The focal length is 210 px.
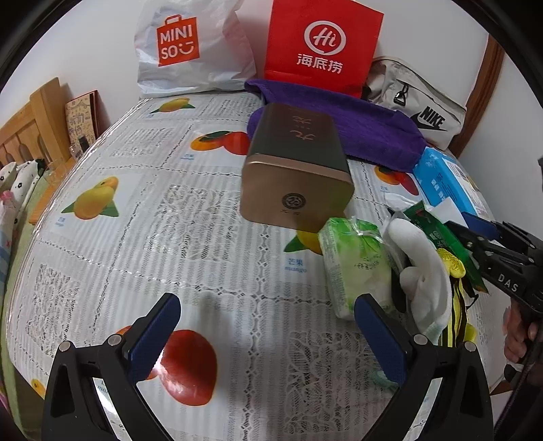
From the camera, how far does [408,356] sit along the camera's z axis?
0.056 m

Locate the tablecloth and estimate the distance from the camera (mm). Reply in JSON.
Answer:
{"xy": [190, 217], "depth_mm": 170}

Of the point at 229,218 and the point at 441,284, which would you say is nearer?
the point at 441,284

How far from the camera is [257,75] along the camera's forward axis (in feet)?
1.199

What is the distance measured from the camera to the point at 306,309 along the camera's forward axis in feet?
0.463

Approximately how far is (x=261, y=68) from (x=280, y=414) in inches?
21.70

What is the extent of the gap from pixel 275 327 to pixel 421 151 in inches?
15.98

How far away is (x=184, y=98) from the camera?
314mm

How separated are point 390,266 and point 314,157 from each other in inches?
3.95

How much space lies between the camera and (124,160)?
0.671ft

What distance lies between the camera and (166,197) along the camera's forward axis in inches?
7.06

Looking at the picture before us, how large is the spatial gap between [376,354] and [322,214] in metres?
0.111

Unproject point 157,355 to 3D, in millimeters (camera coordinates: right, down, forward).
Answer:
(-51, 55, 74)

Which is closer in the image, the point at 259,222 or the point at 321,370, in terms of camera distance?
the point at 321,370

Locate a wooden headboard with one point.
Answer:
(31, 122)

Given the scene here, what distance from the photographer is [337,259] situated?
0.140 metres

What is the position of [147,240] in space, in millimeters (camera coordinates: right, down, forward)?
(-99, 4, 152)

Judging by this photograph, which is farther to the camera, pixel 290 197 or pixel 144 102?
pixel 144 102

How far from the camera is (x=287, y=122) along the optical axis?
166 mm
